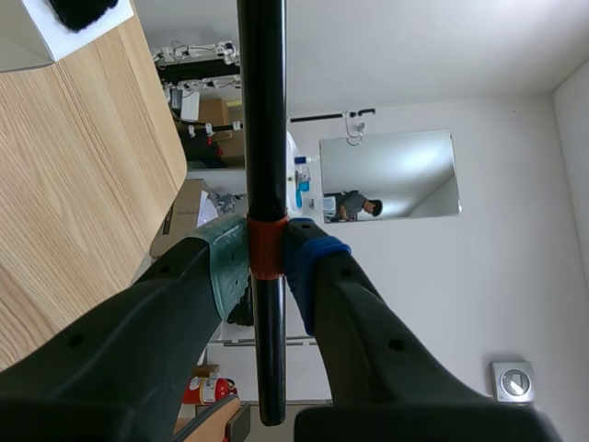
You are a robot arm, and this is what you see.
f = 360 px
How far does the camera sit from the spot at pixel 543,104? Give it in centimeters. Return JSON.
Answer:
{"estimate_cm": 256.5}
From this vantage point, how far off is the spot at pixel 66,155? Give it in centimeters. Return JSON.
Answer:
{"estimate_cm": 37.1}
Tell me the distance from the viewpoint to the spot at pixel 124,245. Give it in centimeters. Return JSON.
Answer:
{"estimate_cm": 46.9}
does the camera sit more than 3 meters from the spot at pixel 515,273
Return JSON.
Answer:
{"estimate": false}
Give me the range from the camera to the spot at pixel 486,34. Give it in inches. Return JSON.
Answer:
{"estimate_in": 76.1}
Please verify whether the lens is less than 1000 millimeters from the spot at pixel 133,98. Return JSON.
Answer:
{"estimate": true}
